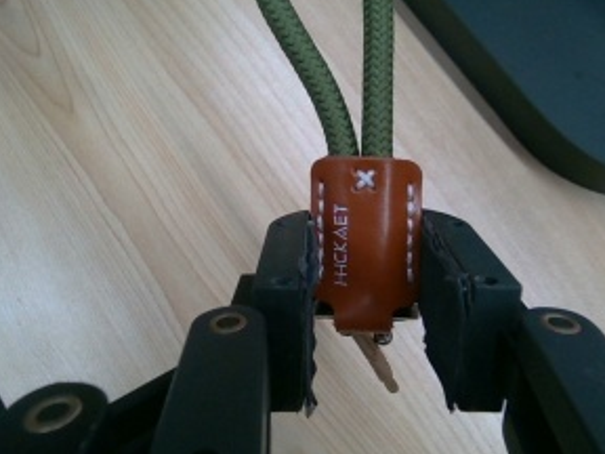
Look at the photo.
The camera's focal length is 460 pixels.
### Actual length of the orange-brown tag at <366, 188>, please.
1.4 inches end to end.

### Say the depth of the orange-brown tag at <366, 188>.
The camera is 3.7 inches from the orange-brown tag at <366, 188>.

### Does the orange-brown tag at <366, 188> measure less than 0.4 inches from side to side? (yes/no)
No

